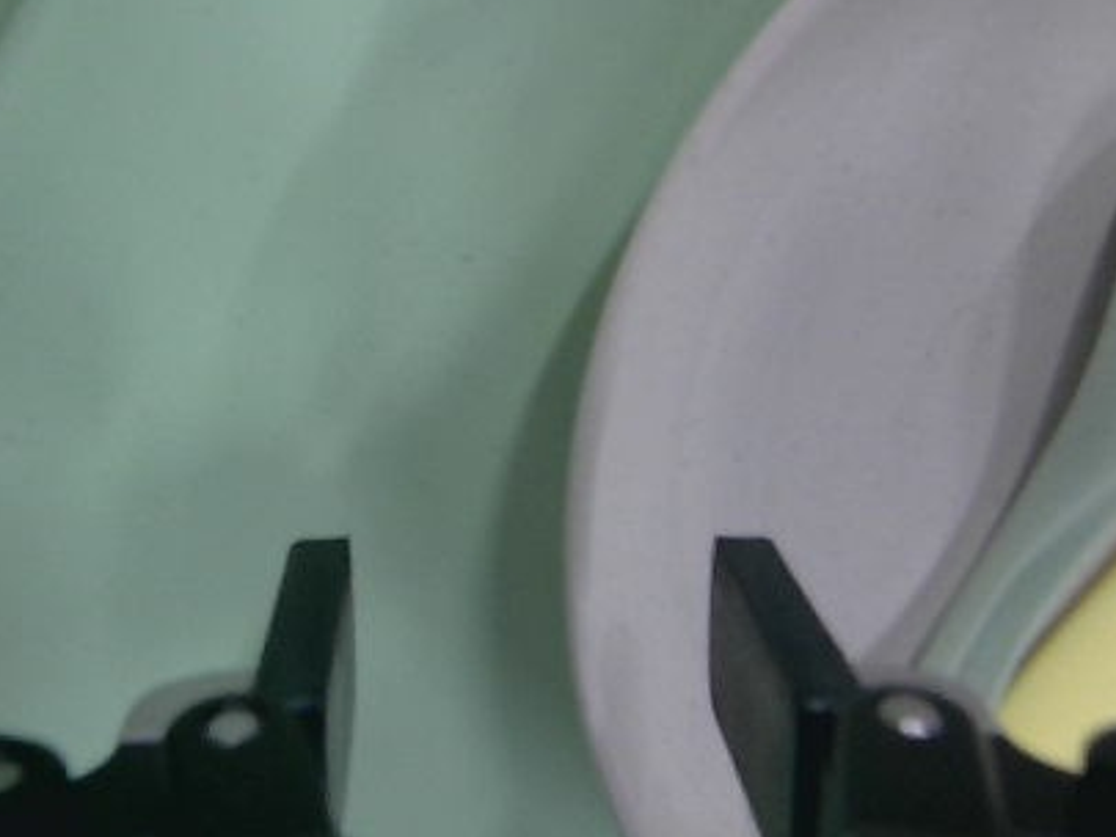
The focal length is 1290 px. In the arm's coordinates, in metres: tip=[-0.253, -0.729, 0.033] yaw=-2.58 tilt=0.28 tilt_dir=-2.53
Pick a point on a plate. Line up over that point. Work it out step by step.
Plate: at (844, 331)
Going straight down, the gripper lands at: (463, 548)
Offset right in the picture ≈ 0.058 m
Offset up in the picture ≈ 0.030 m
Picture right, in the arm's axes = (cos(yaw), sin(yaw)) = (cos(-2.58), sin(-2.58)) = (-0.846, -0.533)
Picture up, in the arm's axes = (-sin(yaw), cos(yaw)) = (0.533, -0.846)
Move = offset right * picture right + offset up * picture up = 0.058 * (-0.846, -0.533) + 0.030 * (0.533, -0.846) = (-0.033, -0.056) m
Target = tip + move = (-0.253, -0.729) + (-0.033, -0.056) = (-0.286, -0.785) m
Distance to move = sqrt((-0.033)^2 + (-0.056)^2) = 0.065 m
Lined up before moving (within 0.02 m)? 0.065 >= 0.02, so no
